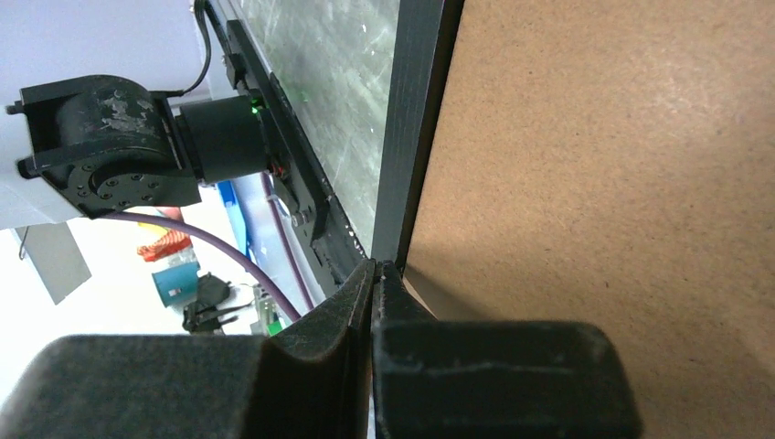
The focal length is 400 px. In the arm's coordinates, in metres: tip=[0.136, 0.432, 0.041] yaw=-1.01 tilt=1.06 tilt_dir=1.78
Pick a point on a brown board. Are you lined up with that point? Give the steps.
Brown board: pixel (596, 219)
Where the gripper would land if lowered vertically: (419, 252)
Error right in the image ≈ 0.064 m
Error up in the image ≈ 0.049 m
Image right, in the arm's axes = (cos(yaw), sin(yaw)) = (cos(-1.01), sin(-1.01)) = (0.532, -0.847)
Image up, in the arm's axes = (-sin(yaw), cos(yaw)) = (0.847, 0.532)
Move = error right × image right + error up × image up = 0.064 × (0.532, -0.847) + 0.049 × (0.847, 0.532) = (0.076, -0.028) m
Goal = tip + move = (0.136, 0.432) + (0.076, -0.028) = (0.212, 0.404) m
Length of the move = √(0.076² + (-0.028)²) = 0.081 m
Lined up (within 0.02 m)? 0.081 ≥ 0.02, so no
